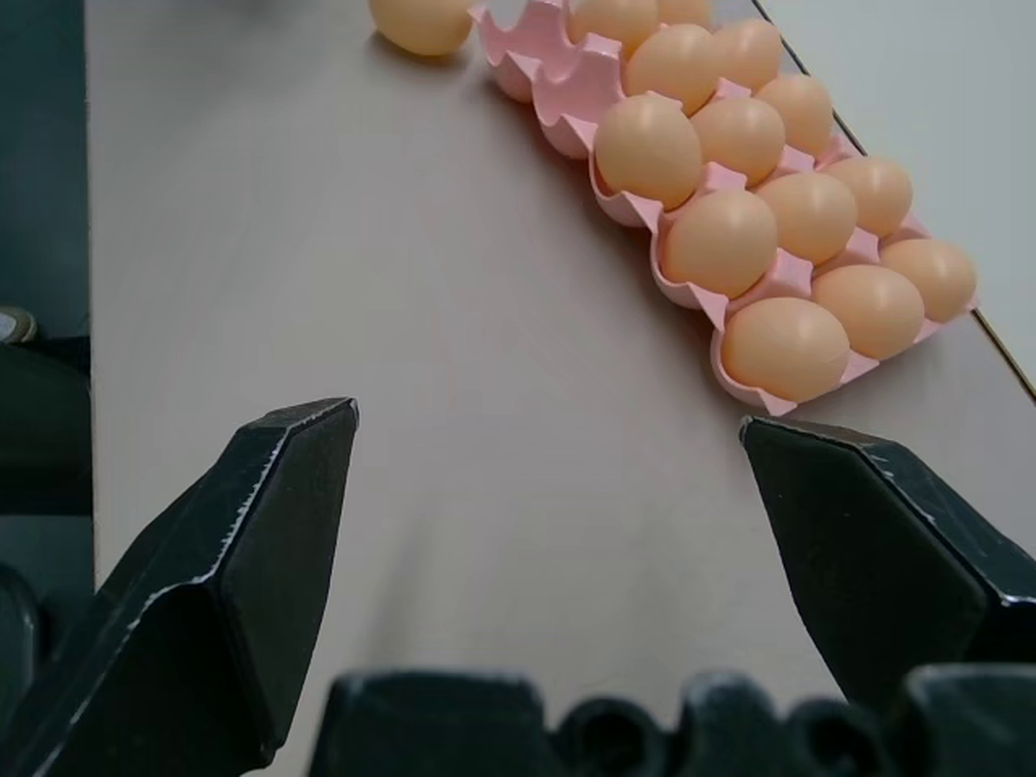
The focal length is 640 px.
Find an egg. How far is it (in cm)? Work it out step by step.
Position in the image: (785, 347)
Edges: (725, 330), (847, 364)
Size in pixels = √((847 - 725)² + (364 - 330)²) = 127 px
Real size ≈ 4.3 cm
Depth = focal length · real size / size in pixels = 640 · 4.3 / 127 = 21.7 cm
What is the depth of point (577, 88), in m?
0.292
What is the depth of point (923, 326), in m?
0.256
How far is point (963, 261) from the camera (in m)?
0.259
